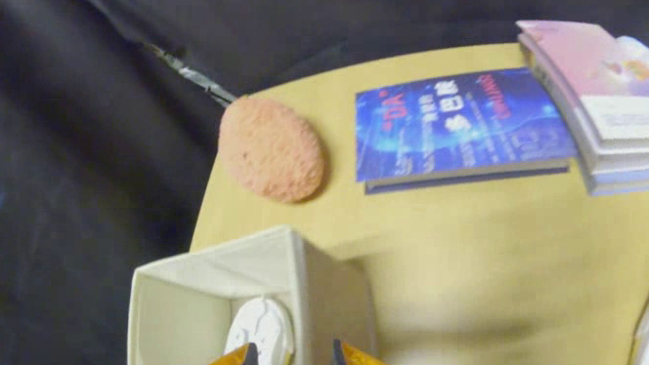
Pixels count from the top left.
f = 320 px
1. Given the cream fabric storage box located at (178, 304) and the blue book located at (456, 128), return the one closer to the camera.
the cream fabric storage box
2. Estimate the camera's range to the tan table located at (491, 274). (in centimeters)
about 29.4 cm
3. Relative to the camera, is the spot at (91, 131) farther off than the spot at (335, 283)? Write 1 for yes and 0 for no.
1
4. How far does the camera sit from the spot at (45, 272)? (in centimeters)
about 37.3 cm
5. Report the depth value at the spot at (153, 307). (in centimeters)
about 26.8 cm
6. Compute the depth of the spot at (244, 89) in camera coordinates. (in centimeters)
about 75.3 cm
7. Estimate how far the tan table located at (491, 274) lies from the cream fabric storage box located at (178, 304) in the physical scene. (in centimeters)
about 34.2 cm
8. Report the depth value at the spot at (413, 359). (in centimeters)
about 27.7 cm
